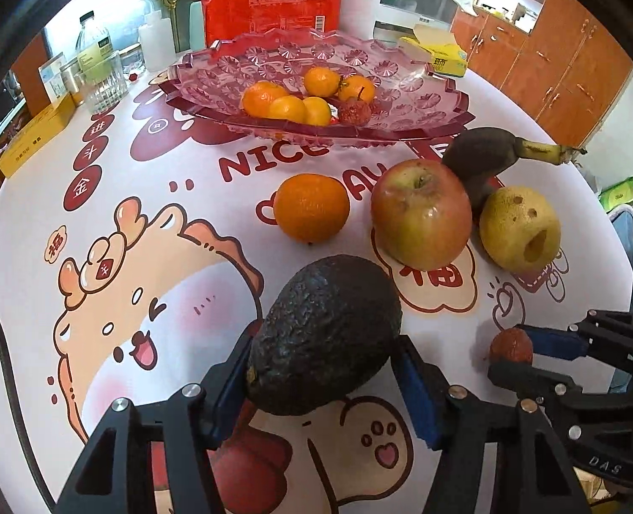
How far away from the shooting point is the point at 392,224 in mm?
136

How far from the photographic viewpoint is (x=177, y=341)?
129 millimetres

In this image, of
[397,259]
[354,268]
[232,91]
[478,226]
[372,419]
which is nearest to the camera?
[354,268]

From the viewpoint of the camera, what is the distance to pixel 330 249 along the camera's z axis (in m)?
0.167

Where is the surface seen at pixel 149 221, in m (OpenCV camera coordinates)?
(-0.126, -0.029, 0.166)

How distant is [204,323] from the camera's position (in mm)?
137

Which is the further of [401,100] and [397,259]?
[401,100]

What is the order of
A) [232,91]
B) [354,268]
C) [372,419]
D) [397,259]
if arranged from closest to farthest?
[354,268] < [372,419] < [397,259] < [232,91]

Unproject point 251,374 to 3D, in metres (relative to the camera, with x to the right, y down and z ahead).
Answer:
(-0.023, 0.041, 0.084)

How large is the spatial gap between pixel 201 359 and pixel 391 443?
0.117m

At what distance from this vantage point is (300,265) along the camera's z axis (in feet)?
0.527

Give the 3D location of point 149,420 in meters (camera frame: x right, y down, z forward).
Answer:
(-0.055, 0.051, 0.058)

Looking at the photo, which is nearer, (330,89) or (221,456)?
(221,456)

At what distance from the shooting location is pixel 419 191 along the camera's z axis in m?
0.130

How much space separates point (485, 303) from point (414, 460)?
0.394ft

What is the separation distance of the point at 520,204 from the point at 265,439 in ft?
0.694

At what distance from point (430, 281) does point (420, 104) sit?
0.600 ft

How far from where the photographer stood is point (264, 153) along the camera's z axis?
0.679ft

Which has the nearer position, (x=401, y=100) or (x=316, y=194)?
(x=316, y=194)

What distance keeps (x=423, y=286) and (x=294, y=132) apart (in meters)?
0.123

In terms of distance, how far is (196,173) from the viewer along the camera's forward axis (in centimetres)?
19.0

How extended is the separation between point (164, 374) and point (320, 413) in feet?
0.299

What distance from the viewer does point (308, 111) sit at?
201mm
